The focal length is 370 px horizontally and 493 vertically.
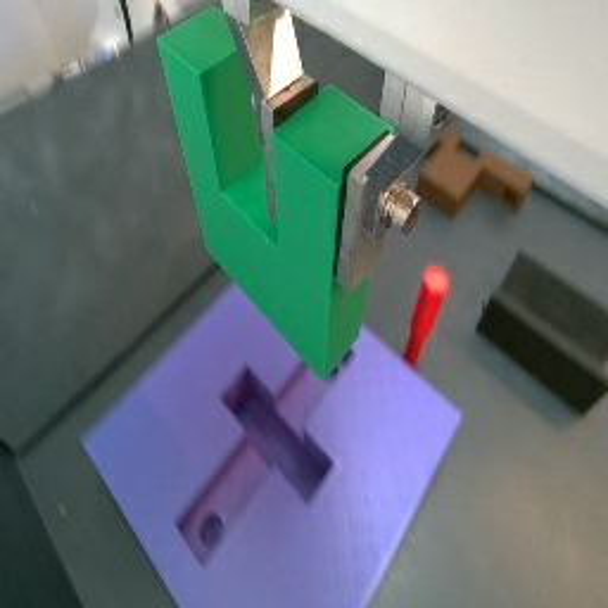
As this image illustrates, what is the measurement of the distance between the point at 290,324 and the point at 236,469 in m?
0.171

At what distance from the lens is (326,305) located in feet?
0.500

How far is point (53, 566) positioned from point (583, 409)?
1.637 ft

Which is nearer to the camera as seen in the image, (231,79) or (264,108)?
(264,108)

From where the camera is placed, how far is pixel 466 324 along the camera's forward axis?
428mm

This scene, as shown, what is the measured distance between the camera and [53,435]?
1.207 feet

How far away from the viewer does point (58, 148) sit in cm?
36.9

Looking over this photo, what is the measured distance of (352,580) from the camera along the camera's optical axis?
26.1 cm

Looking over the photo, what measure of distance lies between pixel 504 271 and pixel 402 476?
0.279 m

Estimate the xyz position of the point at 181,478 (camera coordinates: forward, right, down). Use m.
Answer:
(0.295, -0.092, 0.103)

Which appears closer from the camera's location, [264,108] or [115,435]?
[264,108]

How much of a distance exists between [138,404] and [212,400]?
0.064 m

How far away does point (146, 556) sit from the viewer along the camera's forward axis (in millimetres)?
317

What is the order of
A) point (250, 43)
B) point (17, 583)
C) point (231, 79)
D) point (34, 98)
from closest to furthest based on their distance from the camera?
point (250, 43) → point (231, 79) → point (17, 583) → point (34, 98)

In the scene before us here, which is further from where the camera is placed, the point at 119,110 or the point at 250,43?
the point at 119,110

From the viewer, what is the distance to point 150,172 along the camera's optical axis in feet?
1.368

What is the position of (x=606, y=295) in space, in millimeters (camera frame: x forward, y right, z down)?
(445, 375, -10)

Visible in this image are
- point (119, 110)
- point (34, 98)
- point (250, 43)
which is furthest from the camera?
point (119, 110)

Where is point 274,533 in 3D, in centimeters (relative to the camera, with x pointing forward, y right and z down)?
(27.6, -1.7, 12.7)

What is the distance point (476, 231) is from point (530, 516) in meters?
0.276

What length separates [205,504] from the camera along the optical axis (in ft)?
0.998

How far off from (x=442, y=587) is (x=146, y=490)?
0.249 meters

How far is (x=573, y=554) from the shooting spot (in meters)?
0.316
